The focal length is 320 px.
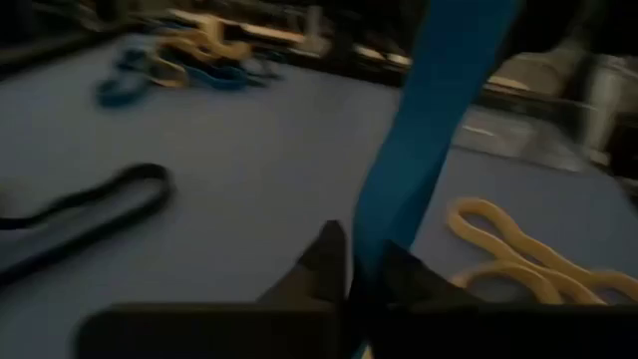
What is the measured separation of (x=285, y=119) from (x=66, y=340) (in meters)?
0.289

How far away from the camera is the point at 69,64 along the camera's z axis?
431 millimetres

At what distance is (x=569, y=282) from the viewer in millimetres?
235

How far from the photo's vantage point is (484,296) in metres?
0.228

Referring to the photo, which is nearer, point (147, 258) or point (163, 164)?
point (147, 258)

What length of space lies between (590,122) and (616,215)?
170mm

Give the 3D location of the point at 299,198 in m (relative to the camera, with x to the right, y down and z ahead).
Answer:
(-0.019, 0.014, 0.283)

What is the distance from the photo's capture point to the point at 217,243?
0.764 ft

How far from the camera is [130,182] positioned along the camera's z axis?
26.9 cm

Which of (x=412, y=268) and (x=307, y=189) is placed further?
(x=307, y=189)

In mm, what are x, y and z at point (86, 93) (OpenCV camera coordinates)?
(-276, -105, 375)

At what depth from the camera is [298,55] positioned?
1.733ft

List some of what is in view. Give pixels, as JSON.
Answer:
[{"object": "blue band", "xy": [384, 234]}]

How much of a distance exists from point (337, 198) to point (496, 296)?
0.144 m

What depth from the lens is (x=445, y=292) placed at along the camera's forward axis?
62mm

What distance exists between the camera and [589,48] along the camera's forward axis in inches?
17.70

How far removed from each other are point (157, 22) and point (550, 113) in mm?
672

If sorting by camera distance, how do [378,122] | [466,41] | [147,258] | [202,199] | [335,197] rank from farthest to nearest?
[378,122], [335,197], [202,199], [147,258], [466,41]
